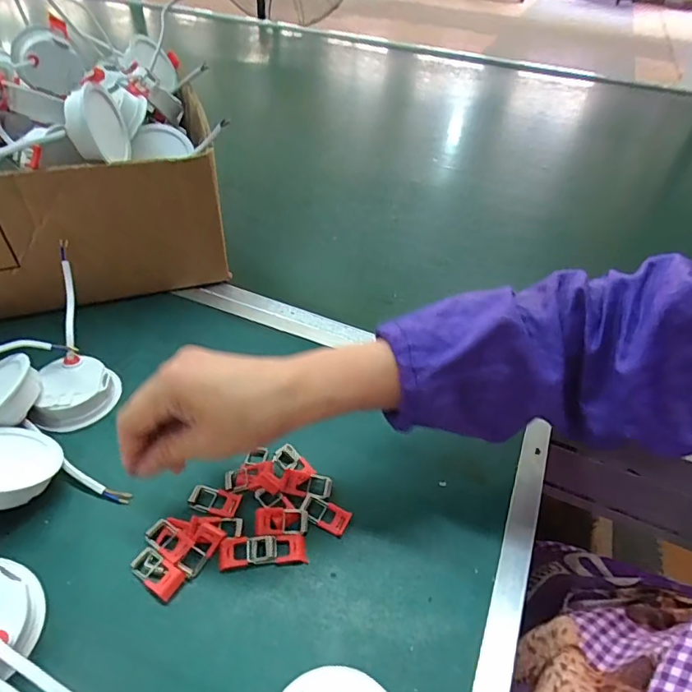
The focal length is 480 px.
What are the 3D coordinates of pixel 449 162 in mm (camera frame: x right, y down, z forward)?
(183, -326, 851)

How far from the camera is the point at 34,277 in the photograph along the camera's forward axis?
455 millimetres

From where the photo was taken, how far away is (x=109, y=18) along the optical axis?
1770 mm

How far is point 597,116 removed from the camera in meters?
1.212

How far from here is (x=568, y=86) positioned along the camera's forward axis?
1.319m

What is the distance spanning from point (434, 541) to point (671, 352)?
198 millimetres

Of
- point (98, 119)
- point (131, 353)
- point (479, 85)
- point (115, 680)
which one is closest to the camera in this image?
point (115, 680)

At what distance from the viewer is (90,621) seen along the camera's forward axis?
0.961 feet

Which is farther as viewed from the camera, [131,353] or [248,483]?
[131,353]

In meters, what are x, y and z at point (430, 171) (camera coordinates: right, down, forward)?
(0.146, -0.302, 0.828)

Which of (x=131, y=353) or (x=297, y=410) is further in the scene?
(x=131, y=353)

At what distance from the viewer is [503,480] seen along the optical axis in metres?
0.374

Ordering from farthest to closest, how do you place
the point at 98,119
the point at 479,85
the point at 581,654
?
the point at 479,85
the point at 98,119
the point at 581,654

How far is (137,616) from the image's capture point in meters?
0.296

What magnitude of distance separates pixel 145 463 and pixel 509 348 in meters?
0.235

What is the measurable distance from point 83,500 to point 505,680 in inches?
13.22

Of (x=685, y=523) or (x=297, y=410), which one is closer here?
(x=297, y=410)

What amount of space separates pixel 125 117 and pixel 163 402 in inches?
12.82

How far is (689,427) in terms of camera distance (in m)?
0.259

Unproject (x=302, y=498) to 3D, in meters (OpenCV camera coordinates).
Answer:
(-0.033, 0.114, 0.358)

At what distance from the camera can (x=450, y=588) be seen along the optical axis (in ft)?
1.052

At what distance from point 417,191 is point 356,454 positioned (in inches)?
19.92

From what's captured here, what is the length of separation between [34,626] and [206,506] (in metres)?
0.116
